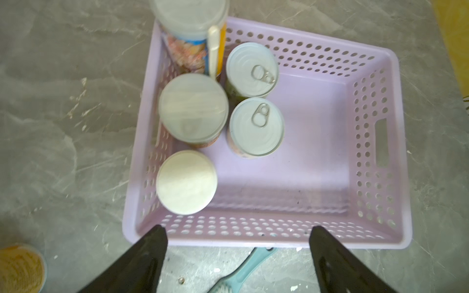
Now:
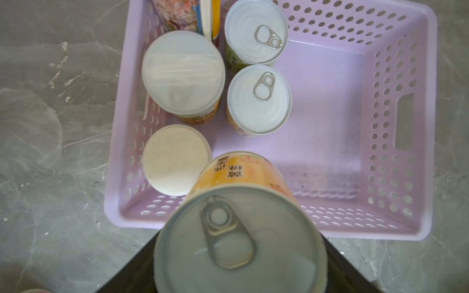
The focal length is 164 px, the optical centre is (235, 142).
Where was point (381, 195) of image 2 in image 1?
[368, 208]
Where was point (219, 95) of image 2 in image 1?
[223, 125]
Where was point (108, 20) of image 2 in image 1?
[123, 59]
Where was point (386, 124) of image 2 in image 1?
[367, 144]
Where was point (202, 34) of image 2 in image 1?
[208, 75]
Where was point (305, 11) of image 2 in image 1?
[292, 52]
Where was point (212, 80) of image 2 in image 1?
[217, 112]
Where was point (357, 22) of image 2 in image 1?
[335, 60]
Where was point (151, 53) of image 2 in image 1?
[167, 91]
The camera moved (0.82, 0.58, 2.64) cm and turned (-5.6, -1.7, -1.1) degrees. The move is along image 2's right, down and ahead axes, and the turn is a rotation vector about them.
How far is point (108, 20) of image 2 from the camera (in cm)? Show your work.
Same point in image 1: (123, 59)
Lens distortion: small, but non-square pixels can throw off triangulation
Depth: about 22.9 cm
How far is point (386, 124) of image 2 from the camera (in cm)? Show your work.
Same point in image 1: (367, 144)
Lens distortion: small
Corrected for the turn = (367, 144) rotated by (5.6, 1.7, 1.1) degrees = (376, 130)
Disparity in x = 376 - 386 = -10 px
Pixels from centre = 376 - 235 = 141 px
Depth = (focal length * move right - pixels from centre * move ahead) / disparity = (164 * 0.82 - 141 * 2.64) / (-10) = (134.48 - 372.24) / (-10) = -237.76 / (-10) = 23.8 cm
